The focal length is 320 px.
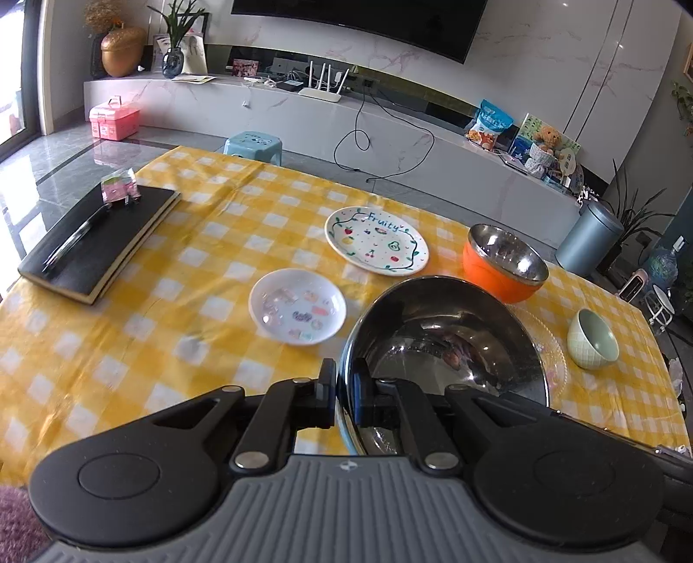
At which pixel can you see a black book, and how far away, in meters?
[98, 240], 0.291 meters

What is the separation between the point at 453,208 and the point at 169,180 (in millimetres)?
1361

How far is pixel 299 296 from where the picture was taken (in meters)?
0.341

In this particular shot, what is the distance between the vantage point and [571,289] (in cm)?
52.4

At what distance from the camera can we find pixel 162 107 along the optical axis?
136.7 centimetres

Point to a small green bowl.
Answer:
[591,340]

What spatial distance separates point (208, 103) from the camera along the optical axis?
1.353 m

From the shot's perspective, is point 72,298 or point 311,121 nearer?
point 72,298

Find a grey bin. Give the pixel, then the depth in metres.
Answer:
[590, 236], 1.282 metres

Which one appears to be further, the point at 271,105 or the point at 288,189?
the point at 271,105

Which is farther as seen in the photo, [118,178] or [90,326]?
[118,178]

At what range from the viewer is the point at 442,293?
0.188m

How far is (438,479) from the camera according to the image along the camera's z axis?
0.054 m

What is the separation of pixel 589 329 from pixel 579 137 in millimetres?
1618

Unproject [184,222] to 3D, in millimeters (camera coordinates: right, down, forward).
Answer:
(-213, -88, 378)

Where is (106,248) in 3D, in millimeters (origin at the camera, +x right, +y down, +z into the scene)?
(-271, -47, 288)

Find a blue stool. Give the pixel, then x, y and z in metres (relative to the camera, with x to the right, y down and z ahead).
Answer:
(254,146), at (-0.371, -0.572, 1.158)

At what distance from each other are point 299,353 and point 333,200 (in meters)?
0.285

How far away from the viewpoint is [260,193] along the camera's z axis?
1.531 ft

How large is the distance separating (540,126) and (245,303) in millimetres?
1774

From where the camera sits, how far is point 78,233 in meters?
0.280
